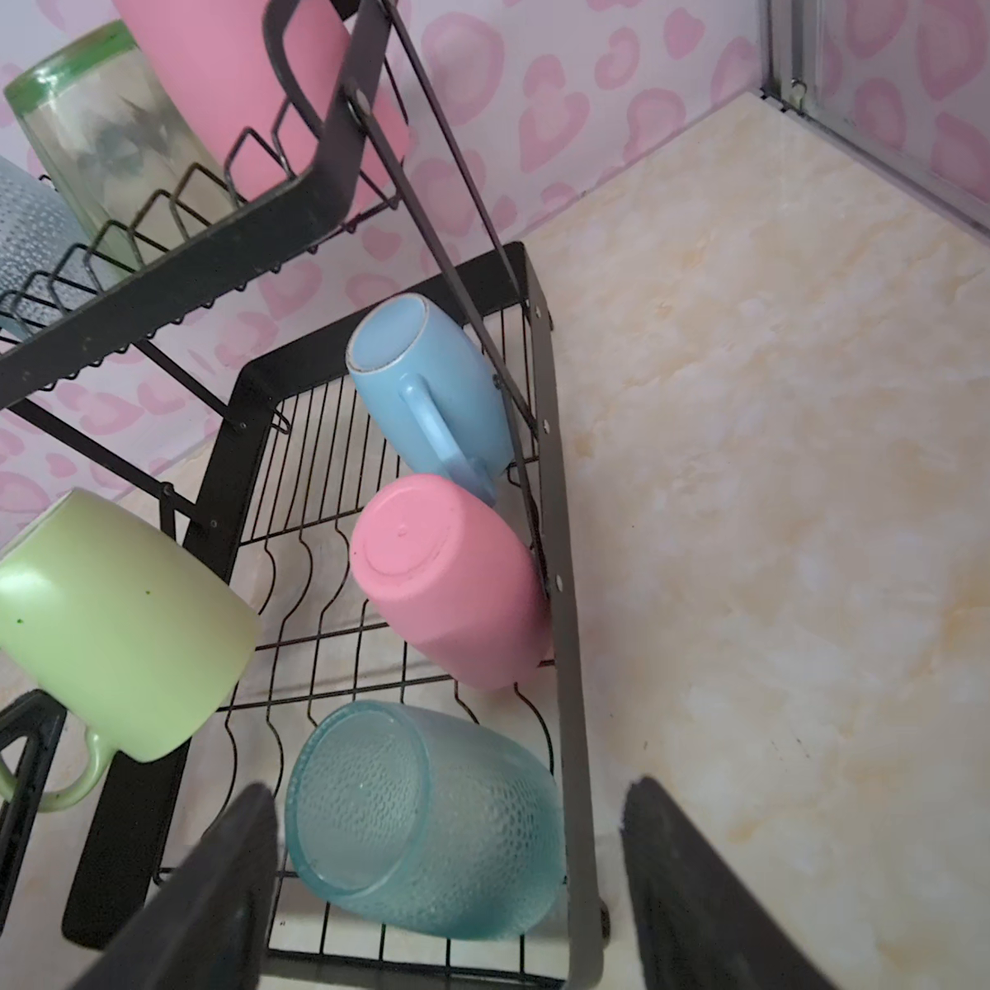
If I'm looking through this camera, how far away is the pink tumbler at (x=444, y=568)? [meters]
0.226 meters
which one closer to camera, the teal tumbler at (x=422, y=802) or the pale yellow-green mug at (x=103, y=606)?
the teal tumbler
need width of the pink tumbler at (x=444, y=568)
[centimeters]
6.7 centimeters
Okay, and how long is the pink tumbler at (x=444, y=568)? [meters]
0.118 meters
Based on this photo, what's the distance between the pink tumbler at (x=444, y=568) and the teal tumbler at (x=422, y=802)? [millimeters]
82 millimeters
